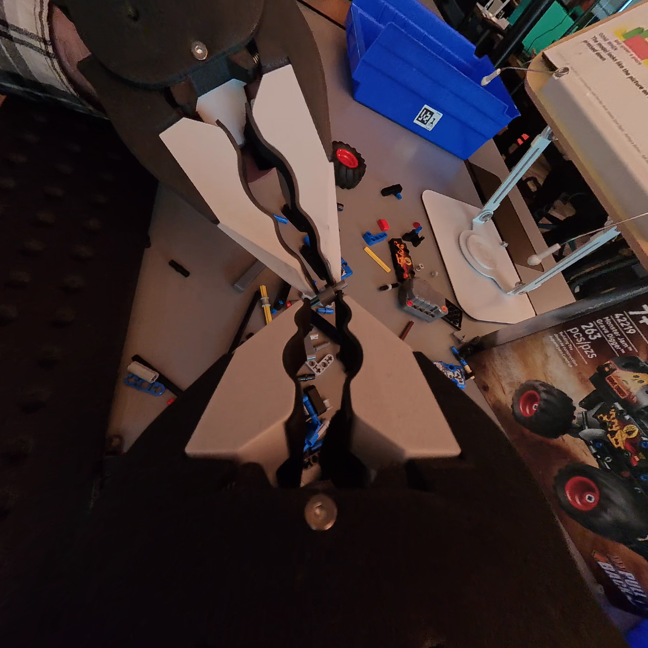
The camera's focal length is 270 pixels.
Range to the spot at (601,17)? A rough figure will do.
117 in
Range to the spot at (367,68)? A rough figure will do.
16 in
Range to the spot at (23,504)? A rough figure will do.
5 in
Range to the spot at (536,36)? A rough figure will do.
77 in
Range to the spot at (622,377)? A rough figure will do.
8 in
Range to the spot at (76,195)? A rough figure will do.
7 in
